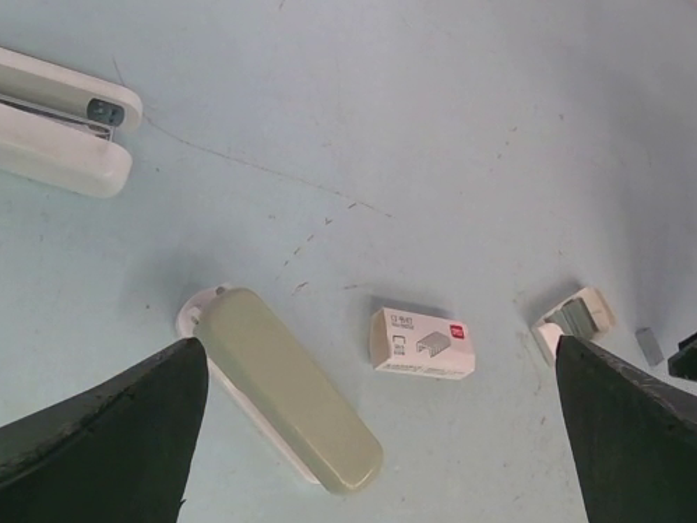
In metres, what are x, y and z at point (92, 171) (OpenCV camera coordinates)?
(-0.104, -0.037, 0.254)

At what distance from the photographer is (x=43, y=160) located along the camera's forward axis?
247mm

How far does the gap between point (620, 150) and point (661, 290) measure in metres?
0.119

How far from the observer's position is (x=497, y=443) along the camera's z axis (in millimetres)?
341

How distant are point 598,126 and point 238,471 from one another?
386 millimetres

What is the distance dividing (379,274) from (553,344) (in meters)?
0.126

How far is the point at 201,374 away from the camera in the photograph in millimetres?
148

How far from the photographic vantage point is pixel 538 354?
0.376 m

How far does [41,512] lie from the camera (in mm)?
80

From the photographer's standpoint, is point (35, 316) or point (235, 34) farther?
point (235, 34)

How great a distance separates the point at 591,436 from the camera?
0.398ft

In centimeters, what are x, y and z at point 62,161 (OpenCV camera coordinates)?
(-11.4, -4.0, 24.9)

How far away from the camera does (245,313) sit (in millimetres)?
253

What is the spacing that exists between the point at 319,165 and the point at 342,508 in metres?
0.181

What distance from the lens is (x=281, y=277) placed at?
1.009ft

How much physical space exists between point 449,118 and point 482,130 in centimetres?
2.9

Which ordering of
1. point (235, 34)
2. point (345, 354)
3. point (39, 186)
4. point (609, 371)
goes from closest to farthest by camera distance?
point (609, 371), point (39, 186), point (345, 354), point (235, 34)

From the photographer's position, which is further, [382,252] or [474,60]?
[474,60]

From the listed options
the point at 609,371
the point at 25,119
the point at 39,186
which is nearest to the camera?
the point at 609,371

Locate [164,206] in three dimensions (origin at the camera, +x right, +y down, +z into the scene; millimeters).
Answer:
(-87, -26, 290)

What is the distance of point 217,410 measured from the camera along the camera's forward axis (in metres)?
0.274

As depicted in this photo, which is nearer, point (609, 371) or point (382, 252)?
point (609, 371)

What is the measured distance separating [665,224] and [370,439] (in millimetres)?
354
